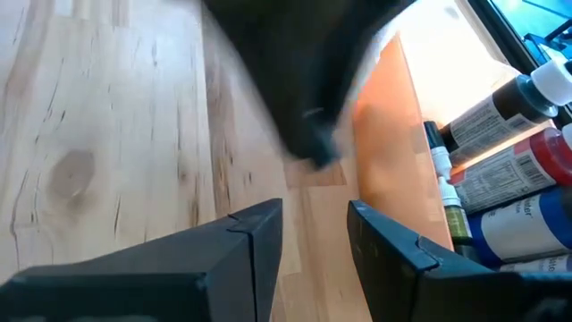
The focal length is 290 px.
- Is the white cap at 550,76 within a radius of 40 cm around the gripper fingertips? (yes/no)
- Yes
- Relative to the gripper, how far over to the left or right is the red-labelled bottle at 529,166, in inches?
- Right: 4.7 in
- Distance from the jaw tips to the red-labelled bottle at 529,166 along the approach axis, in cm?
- 4.9 cm
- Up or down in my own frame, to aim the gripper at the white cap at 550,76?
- Up
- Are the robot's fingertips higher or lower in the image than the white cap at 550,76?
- Lower
